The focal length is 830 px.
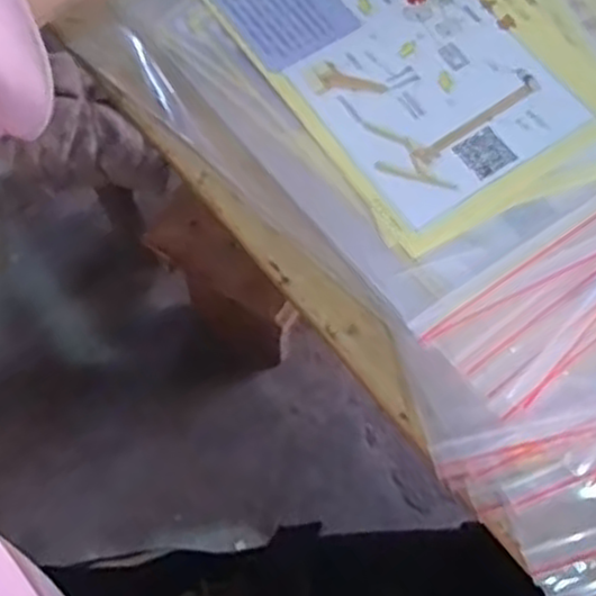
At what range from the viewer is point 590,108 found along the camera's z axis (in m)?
0.397

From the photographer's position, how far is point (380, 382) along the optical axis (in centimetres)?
35.1

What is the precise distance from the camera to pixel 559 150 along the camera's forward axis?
38.7 centimetres

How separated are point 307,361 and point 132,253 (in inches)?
12.31

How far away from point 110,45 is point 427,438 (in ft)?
0.782

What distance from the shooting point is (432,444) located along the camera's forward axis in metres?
0.337

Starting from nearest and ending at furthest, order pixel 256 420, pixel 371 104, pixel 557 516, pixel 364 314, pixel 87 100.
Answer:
pixel 557 516
pixel 364 314
pixel 371 104
pixel 87 100
pixel 256 420

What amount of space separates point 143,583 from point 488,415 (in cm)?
26.6

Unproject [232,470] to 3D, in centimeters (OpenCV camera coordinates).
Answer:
(-8.4, 22.2, 107.8)

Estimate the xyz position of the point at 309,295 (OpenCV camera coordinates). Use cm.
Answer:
(0.5, -0.1, 36.9)

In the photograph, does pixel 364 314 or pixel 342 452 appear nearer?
pixel 364 314

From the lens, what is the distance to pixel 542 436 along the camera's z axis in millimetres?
333

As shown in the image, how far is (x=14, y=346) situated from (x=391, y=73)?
33.96 inches

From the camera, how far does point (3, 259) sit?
3.880 ft

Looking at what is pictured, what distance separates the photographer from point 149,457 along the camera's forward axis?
1.098 m

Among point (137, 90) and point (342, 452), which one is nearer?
point (137, 90)

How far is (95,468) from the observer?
1093 millimetres

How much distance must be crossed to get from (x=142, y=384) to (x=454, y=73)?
2.675 ft

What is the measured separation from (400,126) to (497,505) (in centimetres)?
18.1

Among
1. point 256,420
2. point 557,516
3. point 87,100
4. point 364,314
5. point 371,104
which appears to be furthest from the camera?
point 256,420

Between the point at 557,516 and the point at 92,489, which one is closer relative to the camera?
the point at 557,516

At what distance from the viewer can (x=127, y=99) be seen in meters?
0.398

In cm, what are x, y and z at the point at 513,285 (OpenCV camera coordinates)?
(9.4, -0.6, 35.6)
